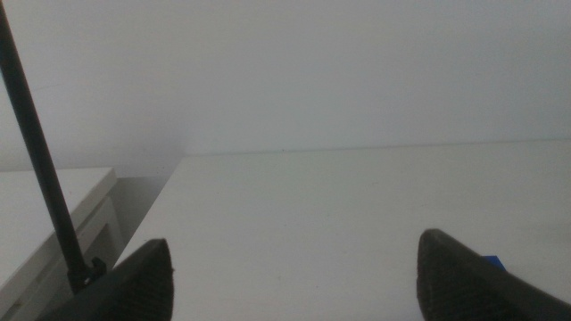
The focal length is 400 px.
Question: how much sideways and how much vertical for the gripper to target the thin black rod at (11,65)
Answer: left by 0.260 metres, up by 0.014 metres

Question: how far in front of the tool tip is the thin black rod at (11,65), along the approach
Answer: approx. 0.290 metres

